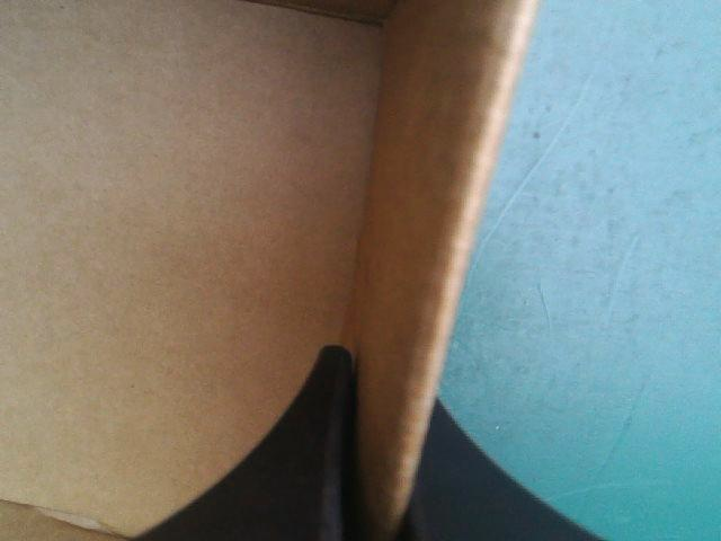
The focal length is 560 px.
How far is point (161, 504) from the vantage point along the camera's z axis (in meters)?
0.18

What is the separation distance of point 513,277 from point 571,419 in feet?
0.18

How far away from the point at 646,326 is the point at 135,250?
17.3 centimetres

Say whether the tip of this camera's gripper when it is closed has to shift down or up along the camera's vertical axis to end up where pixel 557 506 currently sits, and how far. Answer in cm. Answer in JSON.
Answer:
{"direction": "down", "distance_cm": 6.3}

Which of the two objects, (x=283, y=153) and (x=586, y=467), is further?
(x=586, y=467)

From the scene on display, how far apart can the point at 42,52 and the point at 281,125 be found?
0.249ft

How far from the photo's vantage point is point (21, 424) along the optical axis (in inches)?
7.36

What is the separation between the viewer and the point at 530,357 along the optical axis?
7.73 inches

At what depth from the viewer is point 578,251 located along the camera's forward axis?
192 millimetres

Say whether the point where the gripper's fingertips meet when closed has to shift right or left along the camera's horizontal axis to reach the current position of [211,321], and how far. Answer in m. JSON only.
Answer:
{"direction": "left", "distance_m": 0.048}

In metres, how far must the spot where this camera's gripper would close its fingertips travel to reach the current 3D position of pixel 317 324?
0.05

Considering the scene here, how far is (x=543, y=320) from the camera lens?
19.5cm

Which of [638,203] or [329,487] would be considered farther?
[638,203]

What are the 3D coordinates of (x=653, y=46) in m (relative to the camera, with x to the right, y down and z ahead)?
(0.097, -0.065, 0.185)

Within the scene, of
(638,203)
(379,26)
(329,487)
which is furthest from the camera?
(638,203)

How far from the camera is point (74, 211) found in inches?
6.87

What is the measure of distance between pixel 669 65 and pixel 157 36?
163mm

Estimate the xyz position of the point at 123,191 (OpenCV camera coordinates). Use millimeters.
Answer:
(-73, -16, 172)

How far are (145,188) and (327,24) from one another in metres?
0.07

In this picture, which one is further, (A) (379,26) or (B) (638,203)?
(B) (638,203)

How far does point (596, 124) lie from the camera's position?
187 millimetres

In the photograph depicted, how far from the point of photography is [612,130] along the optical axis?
7.39 inches

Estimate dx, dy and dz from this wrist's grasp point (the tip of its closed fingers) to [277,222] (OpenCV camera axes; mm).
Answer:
(-26, -39, 48)

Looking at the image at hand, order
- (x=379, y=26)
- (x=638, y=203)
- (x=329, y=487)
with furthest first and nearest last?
(x=638, y=203)
(x=379, y=26)
(x=329, y=487)

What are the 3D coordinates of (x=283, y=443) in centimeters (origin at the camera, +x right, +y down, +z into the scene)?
(-1.1, 2.9, 8.2)

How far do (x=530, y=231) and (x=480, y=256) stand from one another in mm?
19

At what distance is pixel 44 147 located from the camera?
0.17 metres
